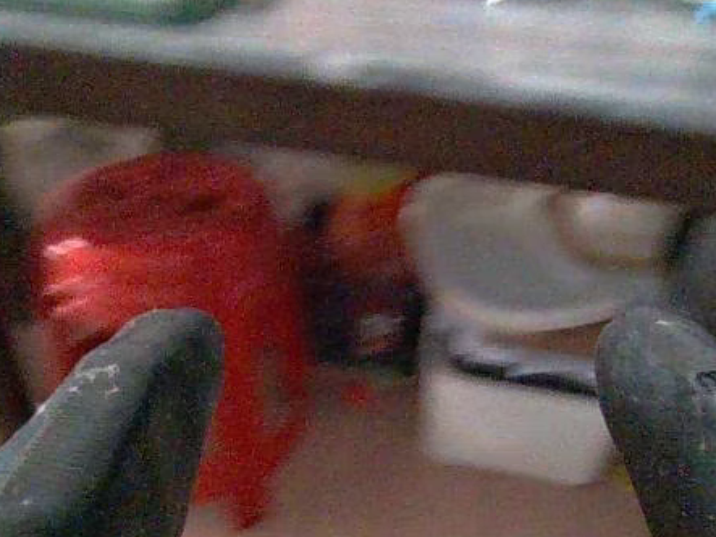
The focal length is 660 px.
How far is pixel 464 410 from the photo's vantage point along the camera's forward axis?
953mm

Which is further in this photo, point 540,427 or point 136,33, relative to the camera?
point 540,427

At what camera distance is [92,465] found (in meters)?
0.06

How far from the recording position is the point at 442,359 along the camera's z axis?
3.078 feet

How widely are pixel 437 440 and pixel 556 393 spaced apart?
0.677ft

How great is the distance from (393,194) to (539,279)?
274mm

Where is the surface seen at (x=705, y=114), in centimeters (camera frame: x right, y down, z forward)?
(25.0, -11.1, 47.5)

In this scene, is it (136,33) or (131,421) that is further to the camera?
(136,33)

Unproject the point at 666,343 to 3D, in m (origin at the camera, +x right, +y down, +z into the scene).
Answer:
(0.040, 0.010, 0.083)

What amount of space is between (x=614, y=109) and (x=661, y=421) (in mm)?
452

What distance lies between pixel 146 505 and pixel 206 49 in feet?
1.62

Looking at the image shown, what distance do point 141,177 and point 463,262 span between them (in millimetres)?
478

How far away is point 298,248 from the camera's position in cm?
113.1

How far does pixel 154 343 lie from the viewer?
0.08 metres

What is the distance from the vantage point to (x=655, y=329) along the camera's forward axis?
8.8 cm

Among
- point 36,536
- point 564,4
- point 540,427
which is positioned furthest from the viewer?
point 540,427

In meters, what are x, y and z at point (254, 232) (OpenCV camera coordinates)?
(-0.130, -0.045, 0.841)

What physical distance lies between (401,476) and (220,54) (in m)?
0.71

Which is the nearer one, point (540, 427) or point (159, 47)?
point (159, 47)

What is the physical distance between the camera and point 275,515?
933 millimetres

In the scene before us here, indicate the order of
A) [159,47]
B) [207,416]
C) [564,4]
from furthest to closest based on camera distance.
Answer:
[564,4] → [159,47] → [207,416]

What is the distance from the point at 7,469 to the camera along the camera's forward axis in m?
0.06

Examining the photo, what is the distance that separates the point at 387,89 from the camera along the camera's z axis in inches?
19.77
